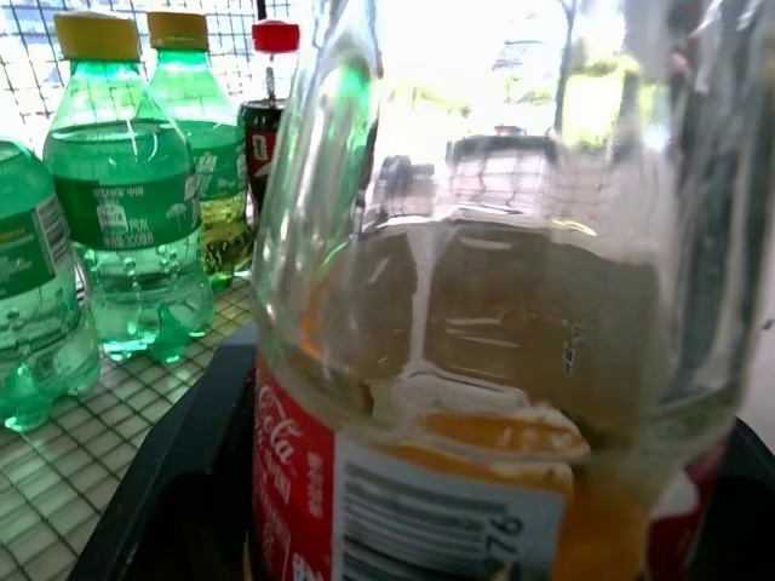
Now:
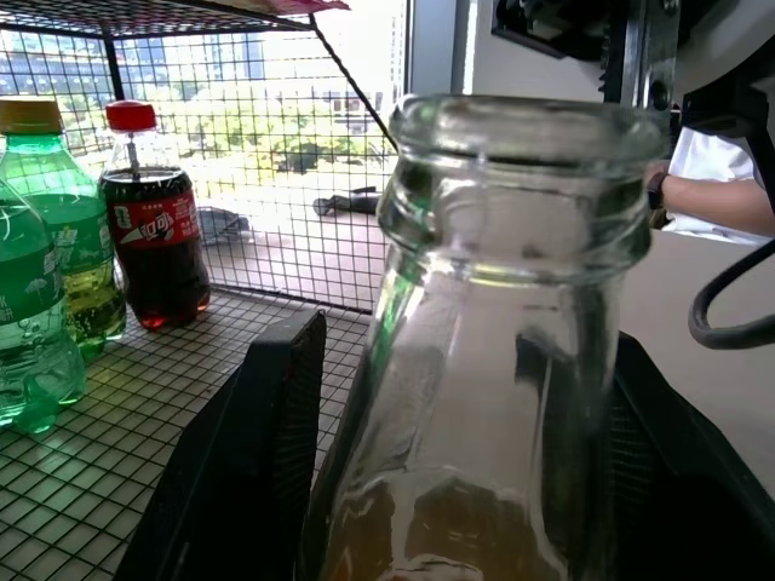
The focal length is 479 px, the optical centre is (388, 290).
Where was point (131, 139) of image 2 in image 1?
[271, 63]
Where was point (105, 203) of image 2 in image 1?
[244, 131]
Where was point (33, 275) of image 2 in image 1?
[174, 199]
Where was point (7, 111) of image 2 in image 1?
[159, 24]
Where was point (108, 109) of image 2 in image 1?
[254, 28]
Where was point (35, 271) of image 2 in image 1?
[177, 195]
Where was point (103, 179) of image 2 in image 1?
[243, 106]
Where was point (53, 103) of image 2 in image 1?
[201, 17]
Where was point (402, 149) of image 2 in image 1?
moved
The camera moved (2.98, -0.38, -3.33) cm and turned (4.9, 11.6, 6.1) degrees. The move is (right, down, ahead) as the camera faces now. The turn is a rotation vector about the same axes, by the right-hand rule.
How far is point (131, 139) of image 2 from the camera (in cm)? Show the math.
In image 1: (271, 63)
Lens distortion: small
With the camera's turn undone = (271, 63) rotated by (-4.9, -11.6, -6.1) degrees = (145, 115)
Parallax in y = 115 - 139 = -24 px
Pixels from centre = 115 - 290 = -175 px
Depth = (focal length * move down - pixels from centre * move ahead) / parallax = (479 * (-0.38) - (-175) * (-3.33)) / (-24) = (-182.02 - 582.75) / (-24) = -764.77 / (-24) = 31.9 cm
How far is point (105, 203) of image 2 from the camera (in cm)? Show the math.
In image 1: (244, 131)
Lens distortion: small
With the camera's turn undone = (244, 131) rotated by (-4.9, -11.6, -6.1) degrees = (119, 186)
Parallax in y = 186 - 203 = -17 px
Pixels from centre = 186 - 290 = -104 px
Depth = (focal length * move down - pixels from centre * move ahead) / parallax = (479 * (-0.38) - (-104) * (-3.33)) / (-17) = (-182.02 - 346.32) / (-17) = -528.34 / (-17) = 31.1 cm
